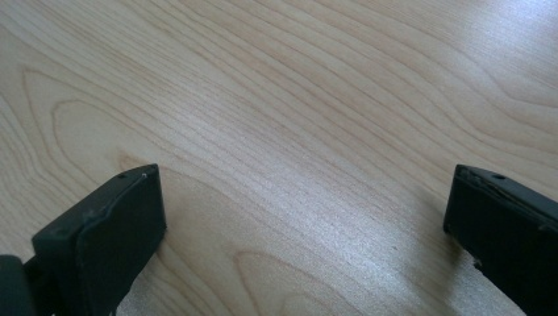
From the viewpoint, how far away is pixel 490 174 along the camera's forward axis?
0.074 meters

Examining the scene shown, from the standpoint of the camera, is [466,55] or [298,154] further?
[466,55]

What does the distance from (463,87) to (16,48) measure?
0.669ft

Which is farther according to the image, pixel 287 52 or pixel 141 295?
pixel 287 52

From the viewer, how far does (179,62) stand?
0.129 m

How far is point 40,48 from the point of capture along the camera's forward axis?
0.439ft

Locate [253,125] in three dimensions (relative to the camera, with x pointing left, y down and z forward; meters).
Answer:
(0.010, -0.013, 0.114)

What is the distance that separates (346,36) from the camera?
0.445ft

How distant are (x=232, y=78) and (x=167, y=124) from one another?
0.034 metres

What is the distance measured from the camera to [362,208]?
0.099 m

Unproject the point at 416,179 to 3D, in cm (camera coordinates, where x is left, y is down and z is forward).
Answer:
(-5.0, 0.8, 10.3)

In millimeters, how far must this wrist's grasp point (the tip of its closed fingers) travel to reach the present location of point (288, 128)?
19

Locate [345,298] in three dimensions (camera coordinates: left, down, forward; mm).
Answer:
(-20, 43, 87)

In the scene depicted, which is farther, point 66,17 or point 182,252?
point 66,17

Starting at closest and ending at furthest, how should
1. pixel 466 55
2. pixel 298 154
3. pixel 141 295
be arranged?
1. pixel 141 295
2. pixel 298 154
3. pixel 466 55

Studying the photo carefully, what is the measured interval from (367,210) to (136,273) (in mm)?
73

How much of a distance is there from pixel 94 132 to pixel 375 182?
0.110m

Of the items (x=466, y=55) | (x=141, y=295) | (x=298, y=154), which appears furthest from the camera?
(x=466, y=55)

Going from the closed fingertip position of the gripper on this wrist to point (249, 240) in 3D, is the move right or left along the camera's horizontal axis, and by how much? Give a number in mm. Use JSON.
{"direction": "left", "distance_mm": 18}

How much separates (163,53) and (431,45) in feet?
0.407

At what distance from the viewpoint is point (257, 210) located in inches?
3.89

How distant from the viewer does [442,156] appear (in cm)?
10.8

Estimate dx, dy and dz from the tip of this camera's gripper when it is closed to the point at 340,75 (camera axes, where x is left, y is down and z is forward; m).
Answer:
(-0.018, -0.042, 0.012)

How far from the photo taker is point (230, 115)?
0.116 m

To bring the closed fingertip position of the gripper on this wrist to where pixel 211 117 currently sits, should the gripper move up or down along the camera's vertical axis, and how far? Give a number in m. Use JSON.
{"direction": "up", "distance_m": 0.023}

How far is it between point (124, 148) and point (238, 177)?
0.047m

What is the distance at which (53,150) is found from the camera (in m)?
0.109
